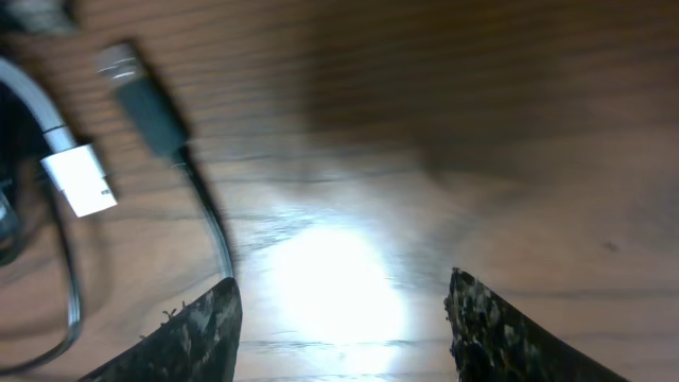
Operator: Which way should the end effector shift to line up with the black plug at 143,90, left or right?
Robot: left
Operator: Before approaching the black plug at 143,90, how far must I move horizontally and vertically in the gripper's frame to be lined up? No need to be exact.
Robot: left 7 centimeters and up 5 centimeters
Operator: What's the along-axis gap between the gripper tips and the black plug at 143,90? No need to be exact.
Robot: 5 centimeters
